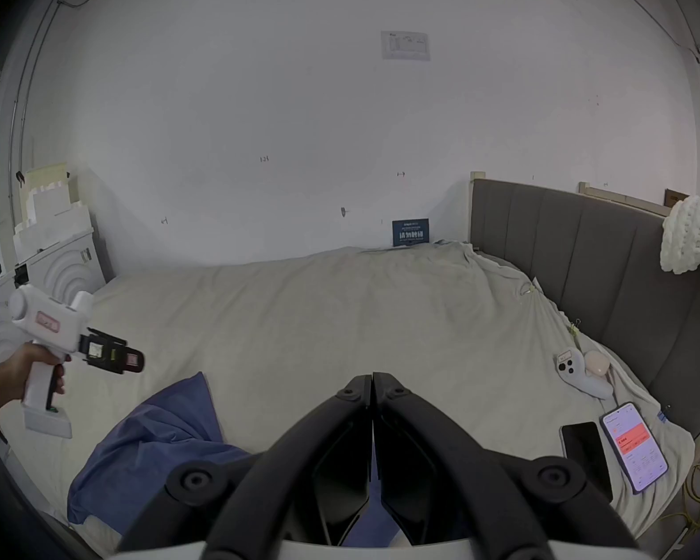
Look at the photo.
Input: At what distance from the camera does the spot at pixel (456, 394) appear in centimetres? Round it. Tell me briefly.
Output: Somewhere near 37 cm.
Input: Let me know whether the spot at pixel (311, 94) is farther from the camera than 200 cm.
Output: No.
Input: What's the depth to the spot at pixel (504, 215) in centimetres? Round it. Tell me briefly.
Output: Estimated at 73 cm.
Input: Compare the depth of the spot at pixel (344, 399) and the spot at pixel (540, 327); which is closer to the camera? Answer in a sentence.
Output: The spot at pixel (344, 399) is in front.
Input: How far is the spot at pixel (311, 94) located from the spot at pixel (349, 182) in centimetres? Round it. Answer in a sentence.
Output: That's roughly 45 cm.
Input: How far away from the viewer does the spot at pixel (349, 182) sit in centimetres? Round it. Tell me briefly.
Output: Around 107 cm.
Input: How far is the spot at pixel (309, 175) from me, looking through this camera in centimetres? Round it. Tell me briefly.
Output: Roughly 106 cm.
